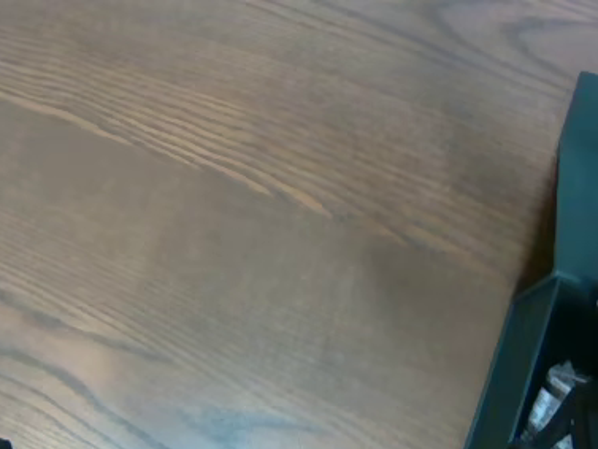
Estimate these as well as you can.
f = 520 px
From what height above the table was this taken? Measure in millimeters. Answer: 457 millimetres
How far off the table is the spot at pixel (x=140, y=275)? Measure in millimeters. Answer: 0 millimetres
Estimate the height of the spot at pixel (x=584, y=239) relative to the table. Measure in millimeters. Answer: 63 millimetres
